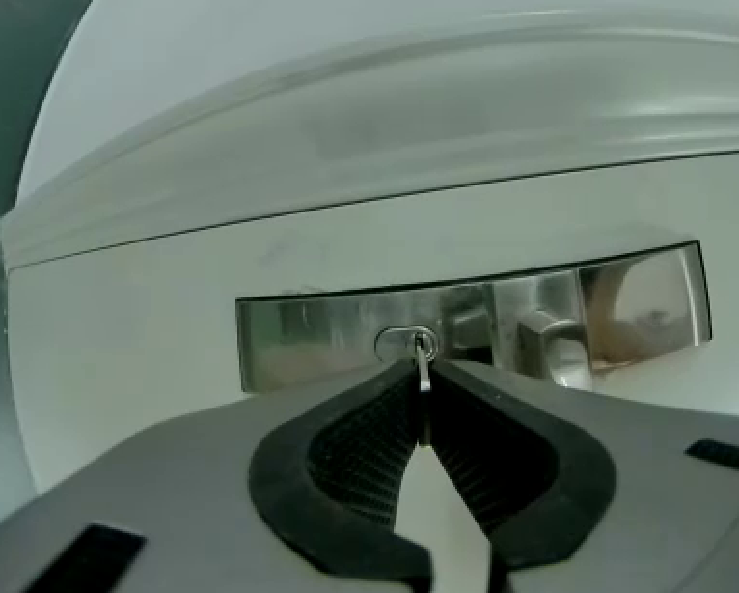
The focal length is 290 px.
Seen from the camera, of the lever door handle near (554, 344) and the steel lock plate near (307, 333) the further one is the steel lock plate.
